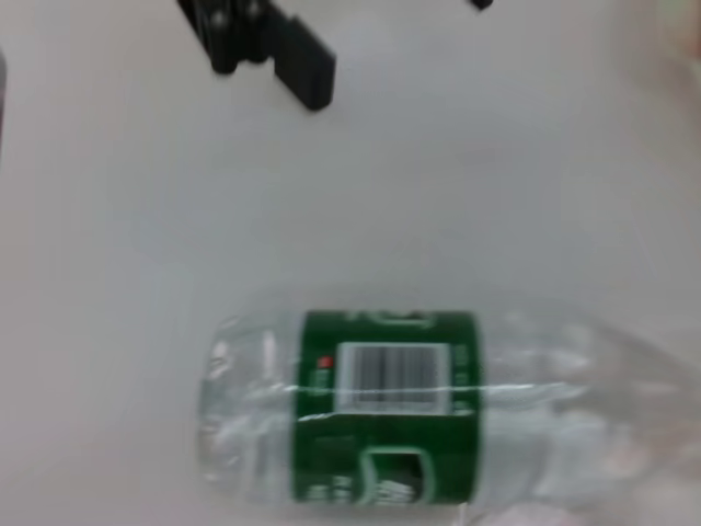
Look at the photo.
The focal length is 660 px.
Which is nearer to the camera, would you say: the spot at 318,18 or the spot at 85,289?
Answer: Checking the spot at 318,18 against the spot at 85,289, the one with less depth is the spot at 85,289.
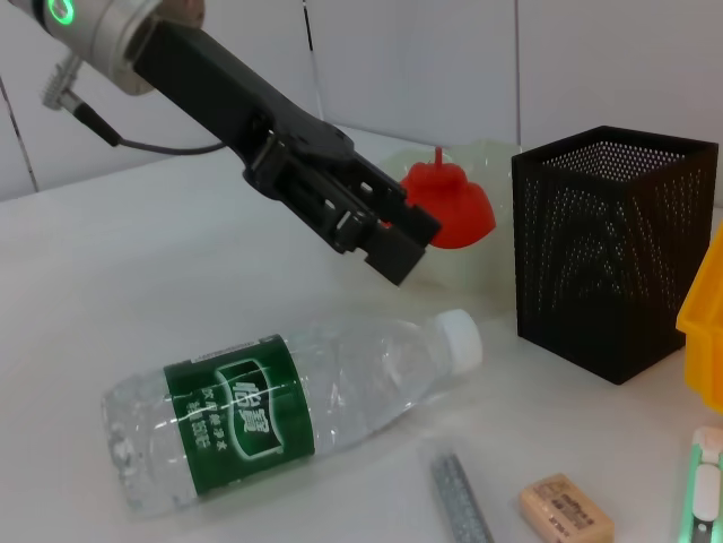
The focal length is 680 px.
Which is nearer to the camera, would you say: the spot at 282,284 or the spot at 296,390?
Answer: Checking the spot at 282,284 against the spot at 296,390, the one with less depth is the spot at 296,390.
